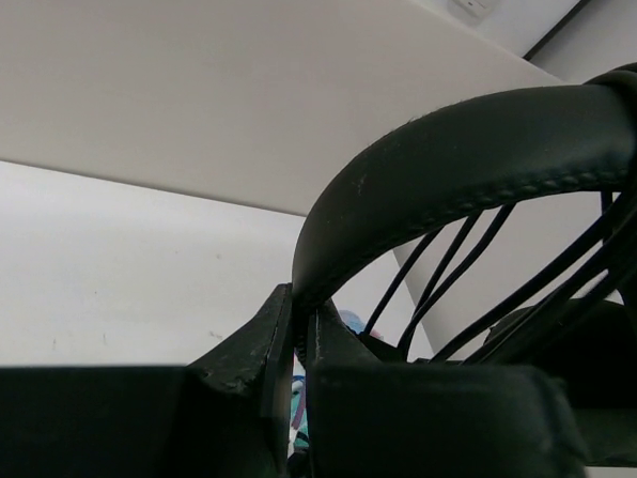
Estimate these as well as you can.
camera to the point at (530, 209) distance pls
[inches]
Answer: 36 in
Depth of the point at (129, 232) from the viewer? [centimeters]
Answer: 75 cm
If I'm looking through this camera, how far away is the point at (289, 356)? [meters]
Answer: 0.11 m
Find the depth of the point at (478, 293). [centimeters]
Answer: 99 cm
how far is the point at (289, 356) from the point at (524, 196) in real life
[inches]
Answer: 3 in
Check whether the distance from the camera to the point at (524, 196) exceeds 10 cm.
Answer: no
